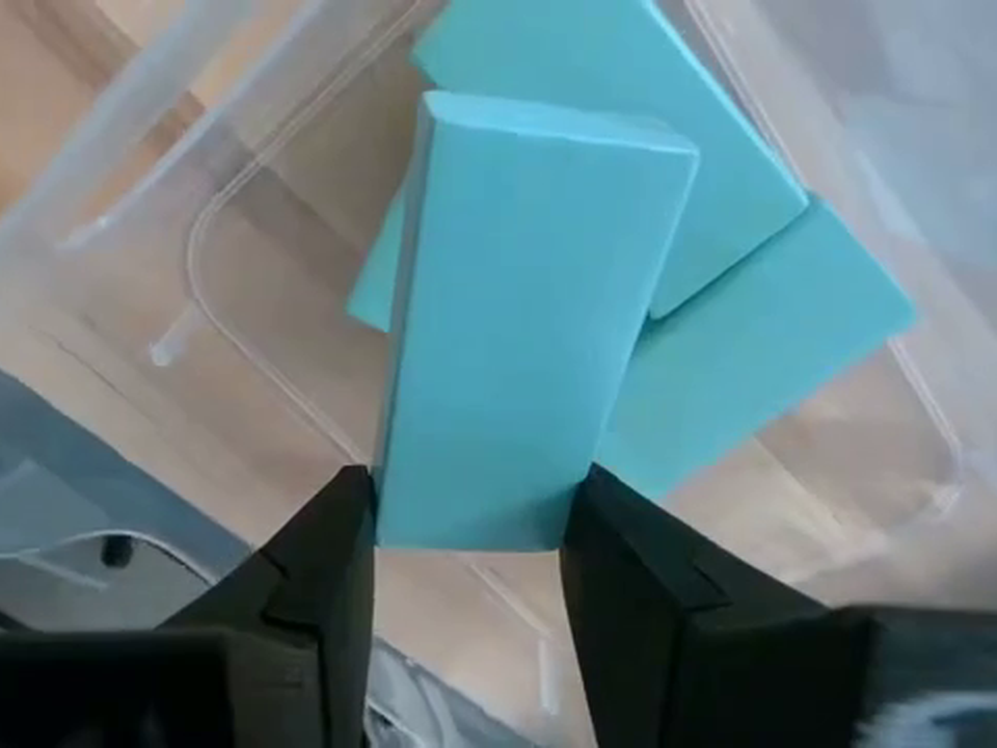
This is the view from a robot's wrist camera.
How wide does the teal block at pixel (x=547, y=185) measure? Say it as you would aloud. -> one inch
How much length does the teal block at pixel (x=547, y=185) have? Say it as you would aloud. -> two inches
